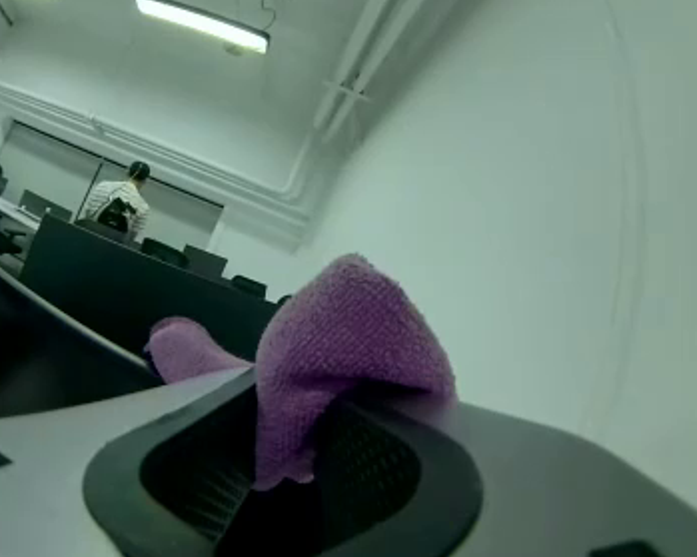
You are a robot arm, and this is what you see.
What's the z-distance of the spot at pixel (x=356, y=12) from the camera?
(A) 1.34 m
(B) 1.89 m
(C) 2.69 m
B

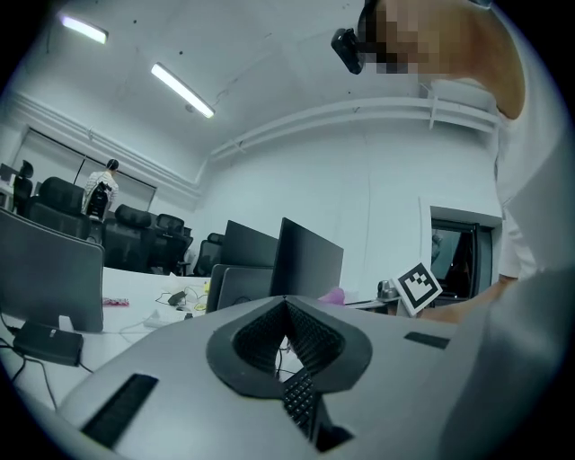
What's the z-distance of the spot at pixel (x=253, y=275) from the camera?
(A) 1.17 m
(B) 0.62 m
B

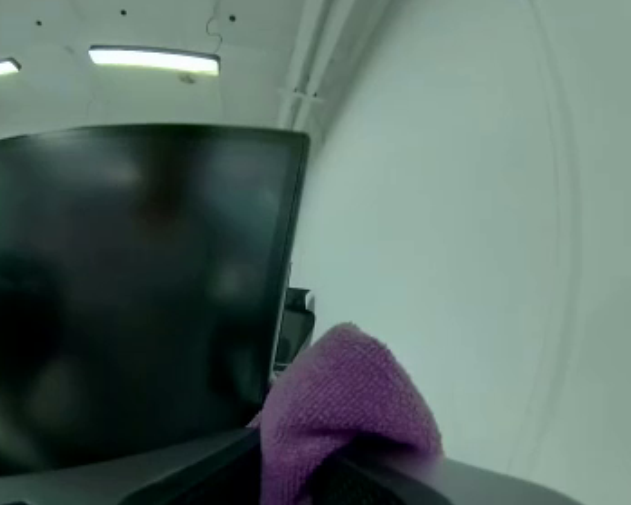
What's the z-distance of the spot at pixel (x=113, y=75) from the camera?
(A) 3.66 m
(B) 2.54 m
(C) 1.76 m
B

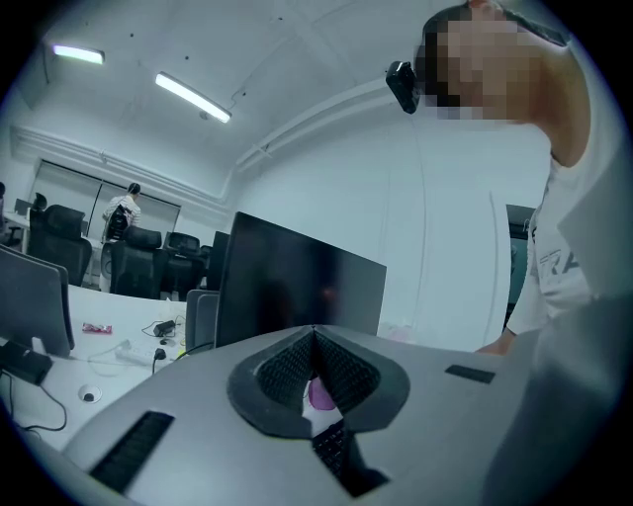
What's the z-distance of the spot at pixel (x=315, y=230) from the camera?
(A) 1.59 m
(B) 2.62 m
A

